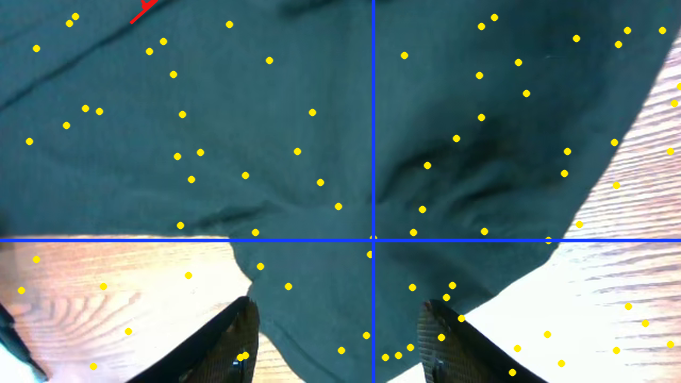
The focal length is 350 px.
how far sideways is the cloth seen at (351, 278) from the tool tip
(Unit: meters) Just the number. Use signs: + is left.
-0.009
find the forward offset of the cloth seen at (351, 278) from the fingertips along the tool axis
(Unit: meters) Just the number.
0.110
